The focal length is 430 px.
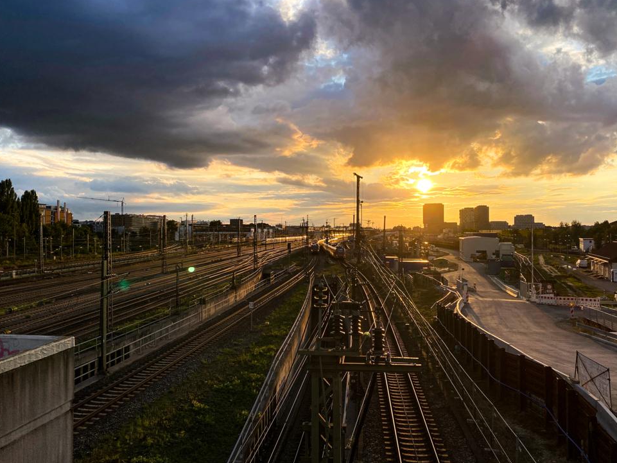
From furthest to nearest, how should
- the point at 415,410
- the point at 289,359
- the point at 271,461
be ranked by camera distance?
the point at 289,359 → the point at 415,410 → the point at 271,461

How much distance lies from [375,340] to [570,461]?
28.5 ft

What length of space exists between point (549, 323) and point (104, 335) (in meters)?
28.6

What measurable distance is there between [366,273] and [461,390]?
52351mm

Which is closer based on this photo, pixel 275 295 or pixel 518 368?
pixel 518 368

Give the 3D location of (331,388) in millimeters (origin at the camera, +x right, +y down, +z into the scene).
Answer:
(631, 4285, 11703)

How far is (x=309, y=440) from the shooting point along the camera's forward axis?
49.5ft

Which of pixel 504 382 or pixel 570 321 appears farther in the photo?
pixel 570 321

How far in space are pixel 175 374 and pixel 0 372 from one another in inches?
615

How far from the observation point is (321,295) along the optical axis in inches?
536

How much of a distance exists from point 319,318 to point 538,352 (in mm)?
16065

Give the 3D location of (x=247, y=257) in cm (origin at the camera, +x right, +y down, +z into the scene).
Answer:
(-1104, 482, 7723)

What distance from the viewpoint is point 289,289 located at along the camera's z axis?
52.6m

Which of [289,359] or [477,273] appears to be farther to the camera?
[477,273]

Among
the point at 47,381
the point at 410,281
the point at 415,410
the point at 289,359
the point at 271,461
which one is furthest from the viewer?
the point at 410,281

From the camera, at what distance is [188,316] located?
31.8 meters

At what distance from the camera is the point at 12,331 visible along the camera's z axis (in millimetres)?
25127

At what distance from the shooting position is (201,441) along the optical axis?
1507cm

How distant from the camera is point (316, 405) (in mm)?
11236

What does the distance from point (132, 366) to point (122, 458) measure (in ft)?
31.9

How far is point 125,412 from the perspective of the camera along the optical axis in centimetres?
1659

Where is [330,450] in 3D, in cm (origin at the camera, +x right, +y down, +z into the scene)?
(64, 640, 1253)

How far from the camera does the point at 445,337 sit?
30476 mm
